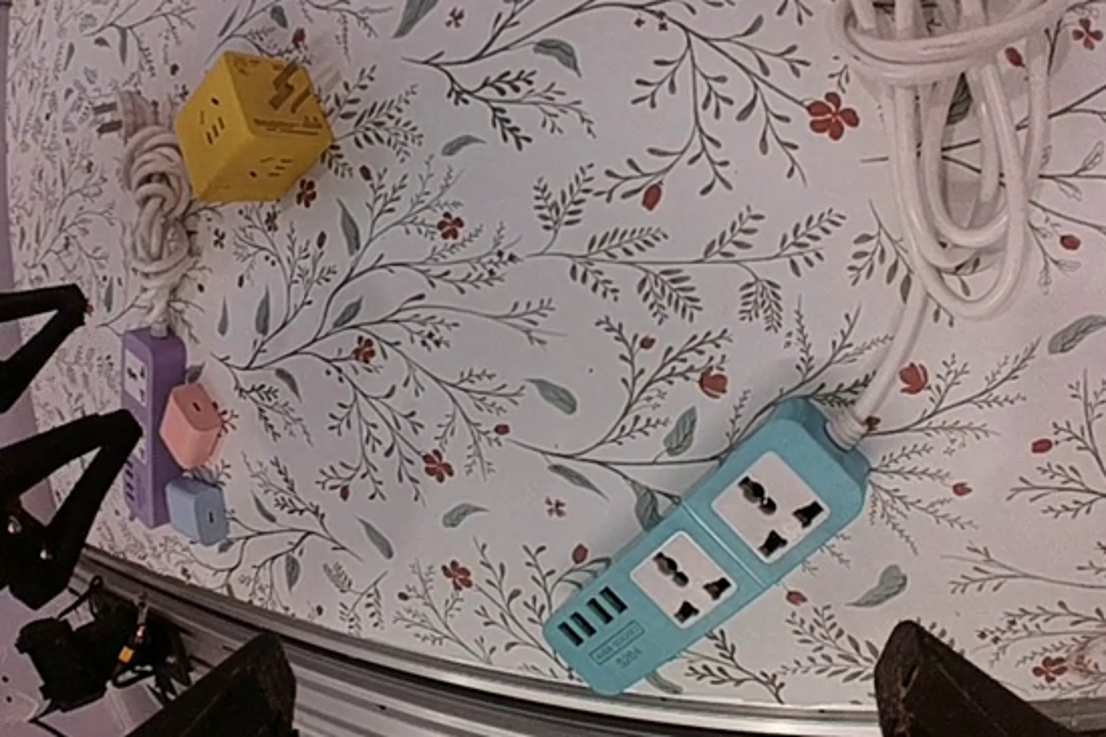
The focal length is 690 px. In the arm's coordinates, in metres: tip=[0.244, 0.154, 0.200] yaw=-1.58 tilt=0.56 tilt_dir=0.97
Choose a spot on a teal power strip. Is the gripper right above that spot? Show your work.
Teal power strip: at (786, 490)
Where the gripper would land: (793, 412)
Offset right in the picture: about -0.001 m
Offset up in the picture: about -0.028 m
Picture right, in the arm's axes = (cos(yaw), sin(yaw)) = (cos(-1.58), sin(-1.58)) = (-0.009, -1.000)
Picture up, in the arm's axes = (-sin(yaw), cos(yaw)) = (1.000, -0.009)
Move = offset right * picture right + offset up * picture up = -0.001 * (-0.009, -1.000) + (-0.028) * (1.000, -0.009) = (-0.028, 0.001) m
New position = tip + move = (0.244, 0.154) + (-0.028, 0.001) = (0.216, 0.155) m
Length of the move = sqrt((-0.028)^2 + 0.001^2) = 0.028 m
Lined up (within 0.02 m)? 0.028 >= 0.02, so no
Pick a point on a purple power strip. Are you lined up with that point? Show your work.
Purple power strip: at (152, 359)
Where the gripper would land: (793, 412)
Offset right in the picture: about -0.414 m
Offset up in the picture: about -0.008 m, ignoring height (the point only appears above the landing spot because of the viewpoint)
Picture right, in the arm's axes = (cos(yaw), sin(yaw)) = (cos(-1.58), sin(-1.58)) = (-0.009, -1.000)
Picture up, in the arm's axes = (-sin(yaw), cos(yaw)) = (1.000, -0.009)
Move = offset right * picture right + offset up * picture up = -0.414 * (-0.009, -1.000) + (-0.008) * (1.000, -0.009) = (-0.004, 0.414) m
New position = tip + move = (0.244, 0.154) + (-0.004, 0.414) = (0.240, 0.568) m
Length of the move = sqrt((-0.004)^2 + 0.414^2) = 0.414 m
Lined up (within 0.02 m)? 0.414 >= 0.02, so no
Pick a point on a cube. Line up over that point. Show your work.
Cube: at (254, 131)
Where the gripper would land: (793, 412)
Offset right in the picture: about -0.243 m
Offset up in the picture: about 0.122 m
Picture right, in the arm's axes = (cos(yaw), sin(yaw)) = (cos(-1.58), sin(-1.58)) = (-0.009, -1.000)
Picture up, in the arm's axes = (-sin(yaw), cos(yaw)) = (1.000, -0.009)
Move = offset right * picture right + offset up * picture up = -0.243 * (-0.009, -1.000) + 0.122 * (1.000, -0.009) = (0.124, 0.242) m
New position = tip + move = (0.244, 0.154) + (0.124, 0.242) = (0.368, 0.396) m
Length of the move = sqrt(0.124^2 + 0.242^2) = 0.272 m
Lined up before moving (within 0.02 m)? 0.272 >= 0.02, so no
